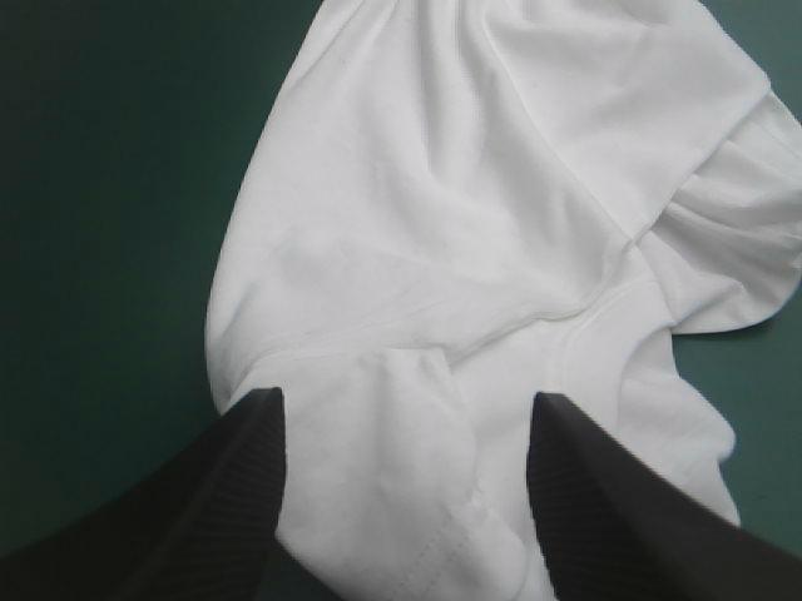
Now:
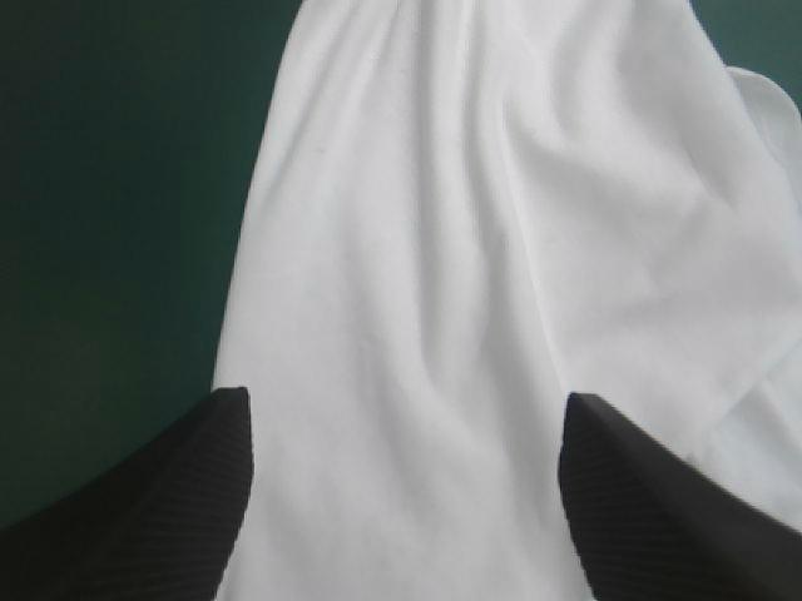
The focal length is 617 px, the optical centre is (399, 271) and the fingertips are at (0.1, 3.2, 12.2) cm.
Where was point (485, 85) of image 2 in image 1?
[471, 7]
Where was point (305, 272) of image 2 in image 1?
[326, 128]
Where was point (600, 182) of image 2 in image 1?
[566, 39]
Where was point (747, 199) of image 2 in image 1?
[681, 17]
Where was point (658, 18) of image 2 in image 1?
out of view
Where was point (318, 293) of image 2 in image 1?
[338, 139]
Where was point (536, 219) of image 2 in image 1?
[520, 71]
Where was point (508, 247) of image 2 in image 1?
[498, 81]
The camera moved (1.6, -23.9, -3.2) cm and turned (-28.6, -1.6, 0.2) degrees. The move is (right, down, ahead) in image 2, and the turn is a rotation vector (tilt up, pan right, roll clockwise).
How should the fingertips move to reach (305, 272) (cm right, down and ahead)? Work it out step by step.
Match in image 1: (326, 128)
Lens distortion: small
With the camera's turn undone = (326, 128) rotated by (28.6, 1.6, -0.2) degrees = (323, -276)
Disparity in y = -276 - 272 = -548 px
Pixels from centre = -276 - 271 = -547 px
Depth = (focal length × move down - pixels from centre × move ahead) / disparity = (617 × (-23.9) - (-547) × (-3.2)) / (-548) = (-14746.3 - 1750.4) / (-548) = -16496.7 / (-548) = 30.1 cm
Right of the camera = (x - centre x) × depth / focal length = (305 - 399) × 30.1 / 617 = -4.6 cm
Down from the camera = (y - centre y) × depth / focal length = (272 - 271) × 30.1 / 617 = 0.0 cm
Offset = (right, down, depth) - fingertips = (-4.6, 0.0, 30.1) - (0.1, 3.2, 12.2) = (-4.7, -3.2, 17.9) cm
Between the fingers? no
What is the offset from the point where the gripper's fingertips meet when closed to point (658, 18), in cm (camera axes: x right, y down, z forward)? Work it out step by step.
Match in image 1: out of view, so can't triangulate
Depth by eye ≈ 29.6 cm
Right of the camera ≈ 12.3 cm
Down from the camera ≈ -12.0 cm
Offset = (right, down, depth) - fingertips = (12.3, -12.0, 29.6) - (0.1, 3.2, 12.2) = (12.2, -15.2, 17.4) cm
Between the fingers? no
